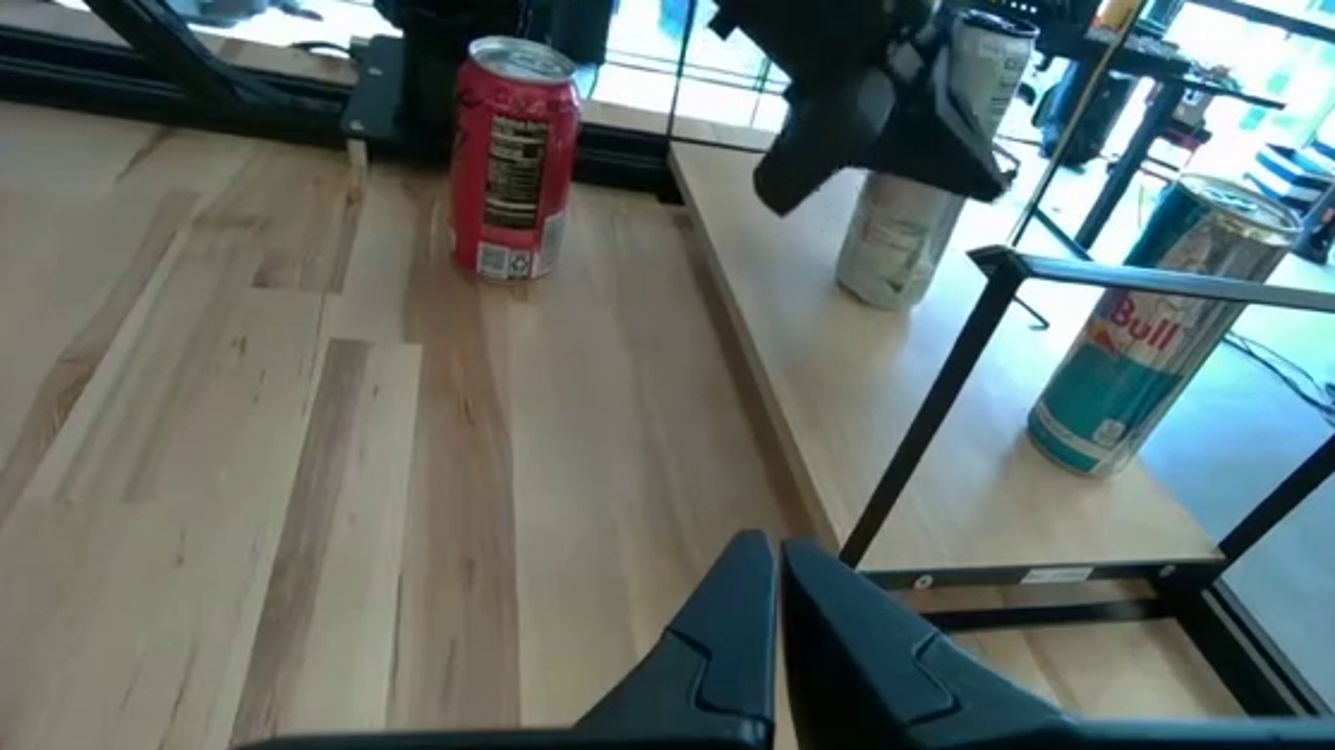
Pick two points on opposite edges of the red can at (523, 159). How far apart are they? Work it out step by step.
True size ≈ 6.3 cm
Endpoints: (451, 154), (572, 164)
Size in pixels = √((572 − 451)² + (164 − 154)²) = 121 px
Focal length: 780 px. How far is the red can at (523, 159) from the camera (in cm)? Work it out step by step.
Depth = focal length × true size / size in pixels = 780 × 6.3 / 121 = 40.6 cm
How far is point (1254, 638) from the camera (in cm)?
36.0
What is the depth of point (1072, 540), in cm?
34.0
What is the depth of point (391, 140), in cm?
52.0
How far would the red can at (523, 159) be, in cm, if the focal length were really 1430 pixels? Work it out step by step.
Depth = focal length × true size / size in pixels = 1430 × 6.3 / 121 = 74.5 cm
